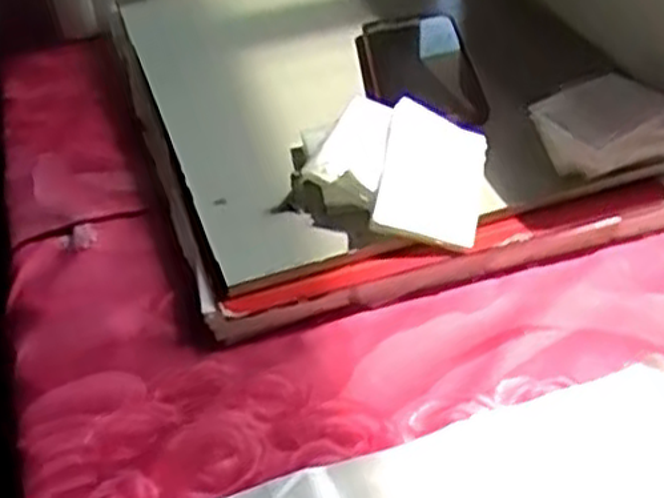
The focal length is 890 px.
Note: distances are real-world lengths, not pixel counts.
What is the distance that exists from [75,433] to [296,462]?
132mm

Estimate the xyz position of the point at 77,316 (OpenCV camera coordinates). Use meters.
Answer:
(-0.165, 0.044, 0.578)

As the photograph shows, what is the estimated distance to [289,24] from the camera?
0.740m

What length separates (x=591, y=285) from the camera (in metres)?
0.554

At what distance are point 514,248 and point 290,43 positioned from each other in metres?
0.271

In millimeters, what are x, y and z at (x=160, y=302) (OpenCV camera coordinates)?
(-110, 35, 575)

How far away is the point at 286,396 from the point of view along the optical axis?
0.504 m

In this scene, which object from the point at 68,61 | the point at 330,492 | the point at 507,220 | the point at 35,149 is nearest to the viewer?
the point at 330,492

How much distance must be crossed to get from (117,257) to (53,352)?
0.087 metres

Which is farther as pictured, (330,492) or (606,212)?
(606,212)

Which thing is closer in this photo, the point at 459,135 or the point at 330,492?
the point at 330,492

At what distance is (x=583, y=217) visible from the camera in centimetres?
56.6

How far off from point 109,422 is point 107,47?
0.462m

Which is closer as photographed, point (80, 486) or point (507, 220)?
point (80, 486)

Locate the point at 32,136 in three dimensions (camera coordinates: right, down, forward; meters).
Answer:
(-0.264, -0.099, 0.787)

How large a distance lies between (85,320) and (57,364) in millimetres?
35

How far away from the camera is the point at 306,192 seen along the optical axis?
58.6 cm

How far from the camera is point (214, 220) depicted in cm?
58.2

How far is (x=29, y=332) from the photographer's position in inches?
22.92

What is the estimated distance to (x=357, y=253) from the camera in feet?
1.780

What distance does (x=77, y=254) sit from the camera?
2.050ft

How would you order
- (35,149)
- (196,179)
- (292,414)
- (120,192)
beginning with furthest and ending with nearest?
(35,149)
(120,192)
(196,179)
(292,414)

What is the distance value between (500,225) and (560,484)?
0.572 feet
